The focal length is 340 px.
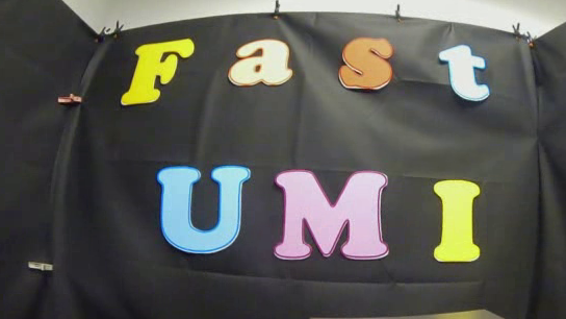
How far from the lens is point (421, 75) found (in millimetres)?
1166

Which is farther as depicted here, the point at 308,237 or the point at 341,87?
the point at 341,87

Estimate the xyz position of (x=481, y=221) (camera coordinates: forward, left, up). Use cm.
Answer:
(94.7, -63.3, -22.3)

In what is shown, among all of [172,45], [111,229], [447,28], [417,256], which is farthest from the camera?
[172,45]

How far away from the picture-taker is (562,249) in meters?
0.76

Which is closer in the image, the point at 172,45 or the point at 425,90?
the point at 425,90

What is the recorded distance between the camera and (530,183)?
946 millimetres

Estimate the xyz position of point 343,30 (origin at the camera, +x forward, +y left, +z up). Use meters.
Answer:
(1.278, -0.210, 0.599)

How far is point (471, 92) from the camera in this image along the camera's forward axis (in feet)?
3.62

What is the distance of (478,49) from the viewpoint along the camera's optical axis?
1.18m

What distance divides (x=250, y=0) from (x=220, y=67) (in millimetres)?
482

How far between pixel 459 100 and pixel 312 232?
0.75m

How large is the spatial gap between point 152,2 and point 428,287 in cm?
197.4

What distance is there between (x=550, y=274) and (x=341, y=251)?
27.68 inches

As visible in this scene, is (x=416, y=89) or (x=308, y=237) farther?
(x=416, y=89)

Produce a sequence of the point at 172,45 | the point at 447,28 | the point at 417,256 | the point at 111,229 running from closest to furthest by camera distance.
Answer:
the point at 417,256 → the point at 111,229 → the point at 447,28 → the point at 172,45

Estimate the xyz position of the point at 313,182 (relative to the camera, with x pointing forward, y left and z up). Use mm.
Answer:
(1077, -96, -84)

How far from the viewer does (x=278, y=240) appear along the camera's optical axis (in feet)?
3.38

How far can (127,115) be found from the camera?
125.3cm

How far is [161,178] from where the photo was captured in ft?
3.74

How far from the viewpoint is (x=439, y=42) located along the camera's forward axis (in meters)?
1.21

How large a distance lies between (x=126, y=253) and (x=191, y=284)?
27.8cm

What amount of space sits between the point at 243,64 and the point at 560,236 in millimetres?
1324
